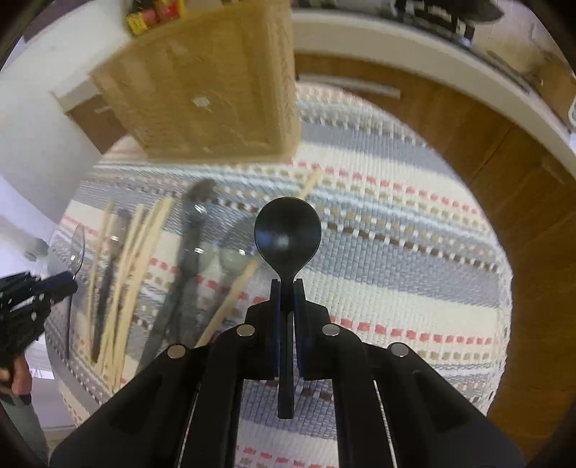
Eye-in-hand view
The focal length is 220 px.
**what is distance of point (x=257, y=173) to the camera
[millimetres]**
Around 199 millimetres.

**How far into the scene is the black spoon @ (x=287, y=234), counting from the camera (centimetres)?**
Around 11.8 centimetres.

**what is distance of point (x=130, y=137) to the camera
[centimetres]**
It's about 25.6 centimetres away.

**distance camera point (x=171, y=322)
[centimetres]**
Roughly 15.4 centimetres.

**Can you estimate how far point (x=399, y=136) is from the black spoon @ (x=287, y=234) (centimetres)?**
That's roughly 18.2 centimetres.

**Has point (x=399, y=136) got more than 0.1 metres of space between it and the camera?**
Yep

